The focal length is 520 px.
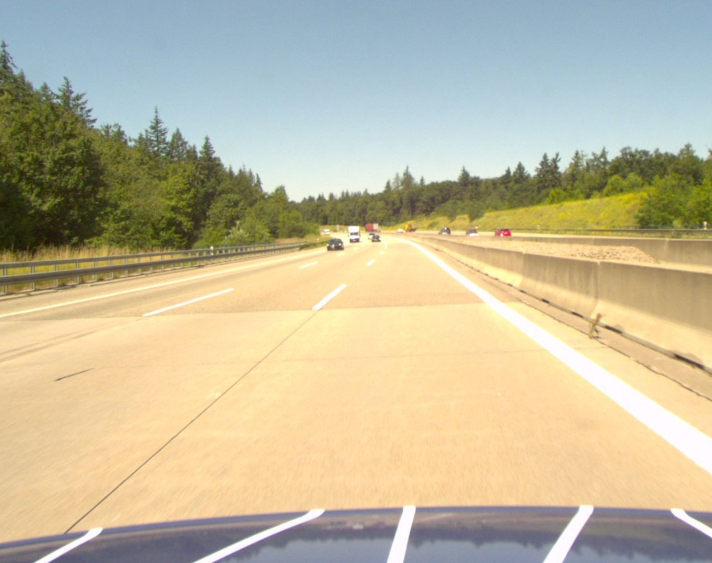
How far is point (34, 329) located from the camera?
12126 mm

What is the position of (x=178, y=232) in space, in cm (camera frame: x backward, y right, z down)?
(-6251, -1982, -577)

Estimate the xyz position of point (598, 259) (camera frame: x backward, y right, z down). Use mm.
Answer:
(-15337, 7546, -690)

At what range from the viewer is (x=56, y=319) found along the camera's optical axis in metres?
13.6

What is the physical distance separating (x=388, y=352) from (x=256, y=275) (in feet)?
61.5

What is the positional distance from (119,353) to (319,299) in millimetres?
6292

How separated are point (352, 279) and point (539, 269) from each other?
32.9 feet

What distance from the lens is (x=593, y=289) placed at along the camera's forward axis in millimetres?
8350

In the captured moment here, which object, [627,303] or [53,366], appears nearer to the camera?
[627,303]

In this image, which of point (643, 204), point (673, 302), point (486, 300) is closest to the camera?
point (673, 302)

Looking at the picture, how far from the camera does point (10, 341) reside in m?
10.6

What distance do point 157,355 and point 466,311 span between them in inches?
248

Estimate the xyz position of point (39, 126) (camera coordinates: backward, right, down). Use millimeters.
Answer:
(-36100, -20355, -10212)

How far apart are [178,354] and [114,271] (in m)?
19.0

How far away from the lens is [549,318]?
33.1ft

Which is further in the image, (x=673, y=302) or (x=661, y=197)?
(x=661, y=197)

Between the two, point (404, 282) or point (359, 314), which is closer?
point (359, 314)

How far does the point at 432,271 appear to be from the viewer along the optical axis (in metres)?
24.0

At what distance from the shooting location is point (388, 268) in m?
26.2

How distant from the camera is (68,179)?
113ft

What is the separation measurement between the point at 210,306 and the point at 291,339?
19.6 ft

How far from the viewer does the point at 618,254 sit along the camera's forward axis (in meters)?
15.7

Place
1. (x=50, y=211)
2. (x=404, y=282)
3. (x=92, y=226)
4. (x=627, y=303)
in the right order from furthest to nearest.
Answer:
(x=92, y=226)
(x=50, y=211)
(x=404, y=282)
(x=627, y=303)
